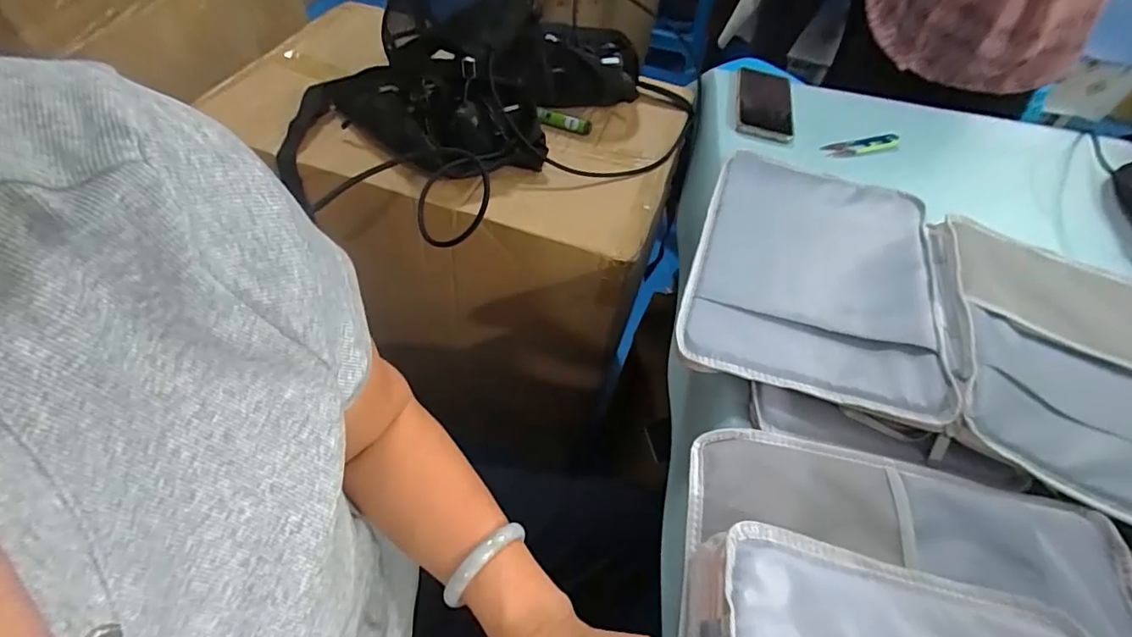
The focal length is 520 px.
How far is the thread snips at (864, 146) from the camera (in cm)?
71.1
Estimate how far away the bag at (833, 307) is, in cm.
51.9
